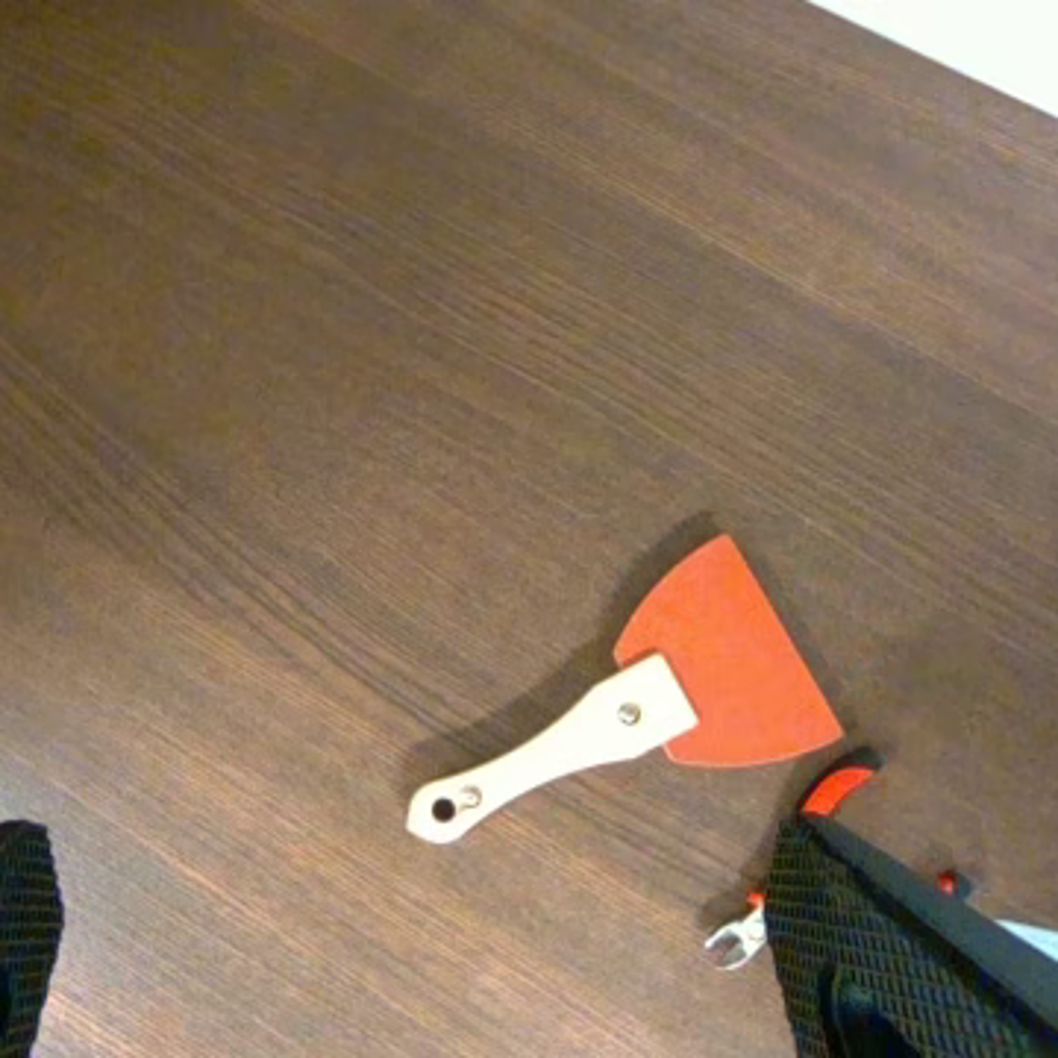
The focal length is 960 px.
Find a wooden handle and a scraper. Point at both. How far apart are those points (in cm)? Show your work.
Wooden handle: at (630, 715), depth ≈ 41.2 cm
Scraper: at (706, 695), depth ≈ 41.4 cm
Difference in the image plane ≈ 3.5 cm
Depth difference = 41.4 − 41.2 = 0.2 cm
Distance = √(difference in the image plane² + depth difference²) = √(3.5² + 0.2²) = 3.5 cm
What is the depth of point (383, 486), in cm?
44.7
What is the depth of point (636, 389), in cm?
45.2
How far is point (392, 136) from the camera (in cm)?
48.4
